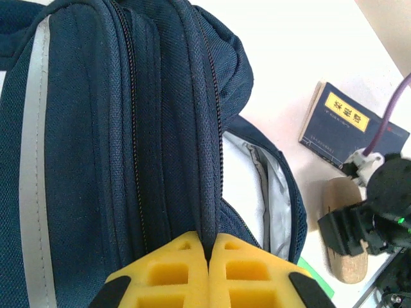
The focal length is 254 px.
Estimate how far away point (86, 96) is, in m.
0.111
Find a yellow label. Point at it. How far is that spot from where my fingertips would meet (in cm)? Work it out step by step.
Where the fingertips would meet: at (209, 247), depth ~ 9.4 cm
Yellow label: at (347, 111), depth ~ 45.4 cm
Forward = object depth - fingertip depth = 45.4 - 9.4 = 36.0 cm
Right of the fingertips ~ 25.4 cm
Down from the fingertips ~ -11.2 cm
Straight-line distance = sqrt(forward**2 + right**2 + down**2) = sqrt(36.0**2 + 25.4**2 + (-11.2)**2) = 45.5 cm
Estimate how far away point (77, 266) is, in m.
0.106
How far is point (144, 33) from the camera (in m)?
0.097
